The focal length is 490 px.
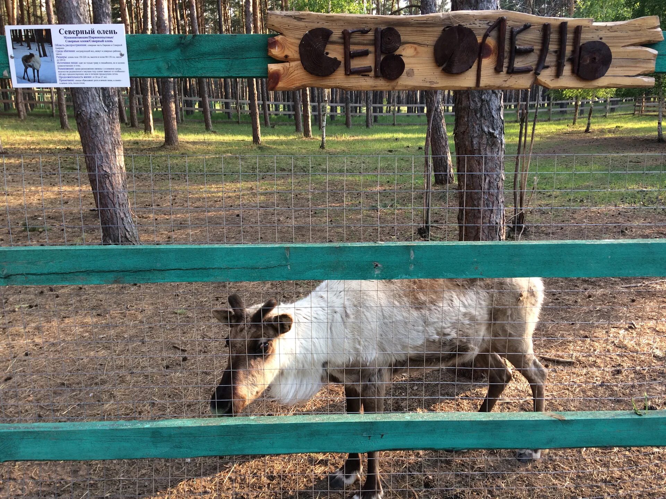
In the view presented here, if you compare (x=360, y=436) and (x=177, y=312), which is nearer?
(x=360, y=436)

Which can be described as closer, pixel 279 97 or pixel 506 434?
pixel 506 434

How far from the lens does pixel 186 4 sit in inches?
1400

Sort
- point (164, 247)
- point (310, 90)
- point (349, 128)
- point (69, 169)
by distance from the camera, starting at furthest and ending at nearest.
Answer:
point (310, 90) → point (349, 128) → point (69, 169) → point (164, 247)

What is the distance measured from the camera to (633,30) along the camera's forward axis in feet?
9.36

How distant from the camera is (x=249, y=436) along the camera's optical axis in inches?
101

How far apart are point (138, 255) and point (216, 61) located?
115 cm

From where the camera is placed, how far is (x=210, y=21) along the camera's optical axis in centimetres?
4166

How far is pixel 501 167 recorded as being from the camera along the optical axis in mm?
5402

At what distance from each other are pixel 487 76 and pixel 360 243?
1.32m

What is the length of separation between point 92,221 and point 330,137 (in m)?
16.1

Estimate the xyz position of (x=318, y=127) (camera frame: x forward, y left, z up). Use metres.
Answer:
(31.31, 0.94, 7.80)

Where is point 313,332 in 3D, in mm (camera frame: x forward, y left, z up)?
(3977, 155, -671)

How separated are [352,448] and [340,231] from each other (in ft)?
22.0

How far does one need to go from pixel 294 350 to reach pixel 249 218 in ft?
22.0

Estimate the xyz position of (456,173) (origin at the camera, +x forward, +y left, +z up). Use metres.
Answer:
(4.61, -1.16, 0.72)

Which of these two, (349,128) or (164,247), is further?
(349,128)

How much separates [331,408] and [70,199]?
9.50m

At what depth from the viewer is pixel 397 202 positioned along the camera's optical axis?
438 inches

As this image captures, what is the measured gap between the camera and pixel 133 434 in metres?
2.53

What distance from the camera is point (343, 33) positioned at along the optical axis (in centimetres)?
280

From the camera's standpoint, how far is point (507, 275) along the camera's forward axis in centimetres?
251

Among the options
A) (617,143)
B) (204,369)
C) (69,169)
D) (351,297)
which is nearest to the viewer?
(351,297)
